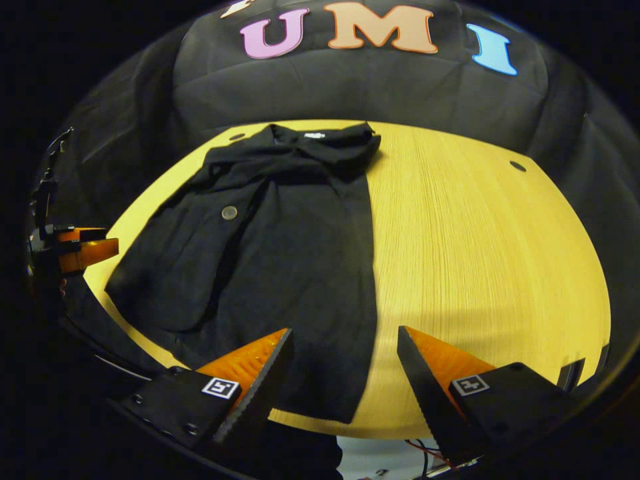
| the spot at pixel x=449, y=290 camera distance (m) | 0.19 |
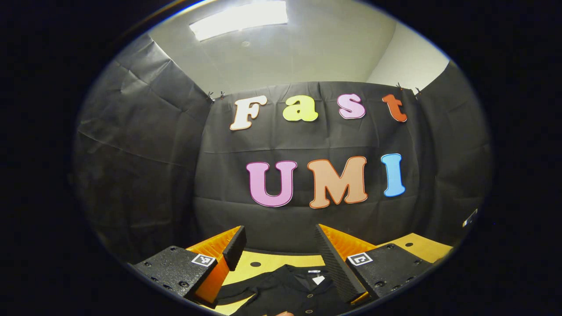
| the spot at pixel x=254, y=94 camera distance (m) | 0.98 |
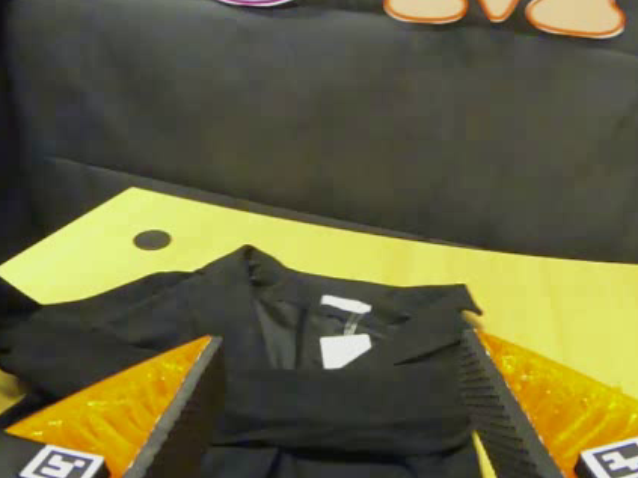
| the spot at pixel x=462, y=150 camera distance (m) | 0.70 |
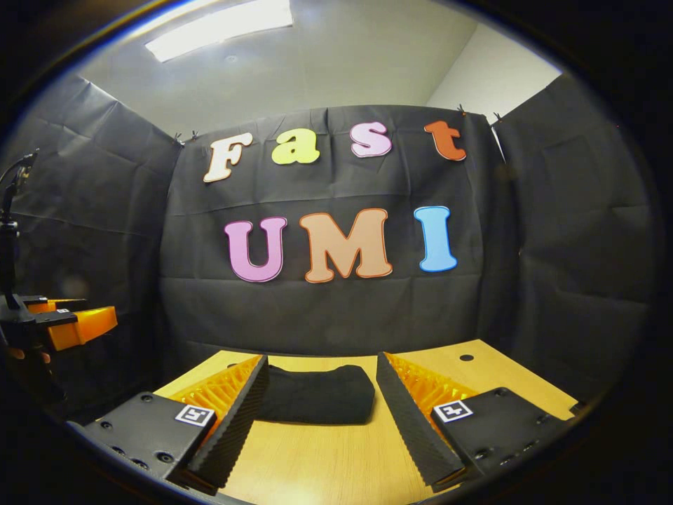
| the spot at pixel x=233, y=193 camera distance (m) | 1.01 |
